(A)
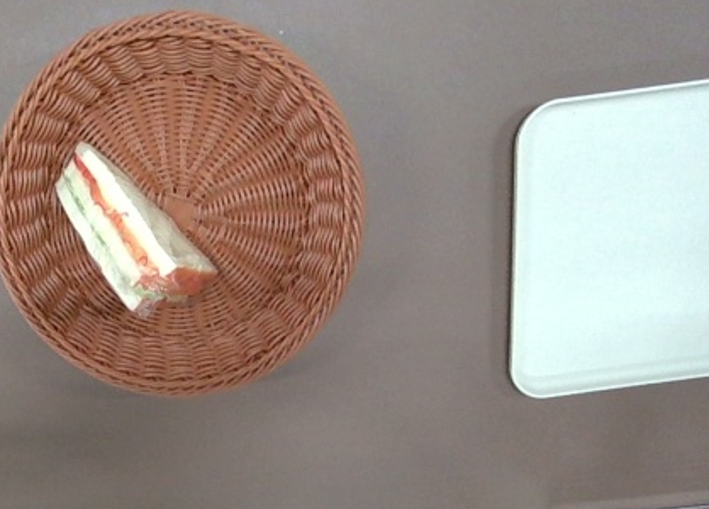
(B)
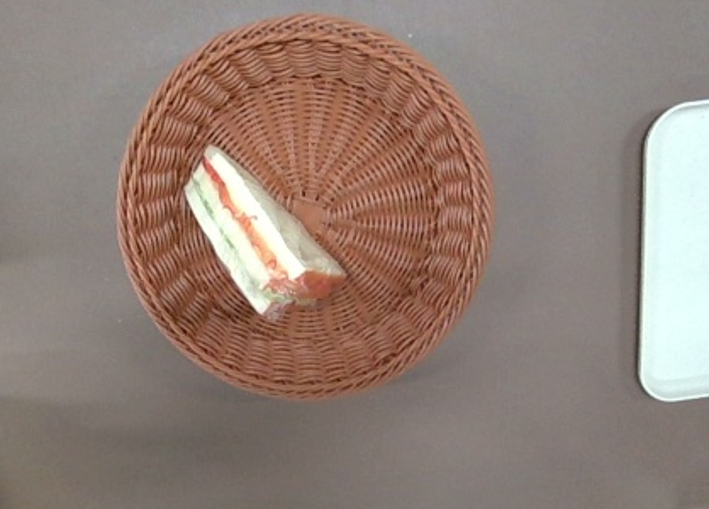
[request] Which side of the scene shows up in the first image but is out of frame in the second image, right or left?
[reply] right
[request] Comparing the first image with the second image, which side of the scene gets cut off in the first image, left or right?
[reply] left
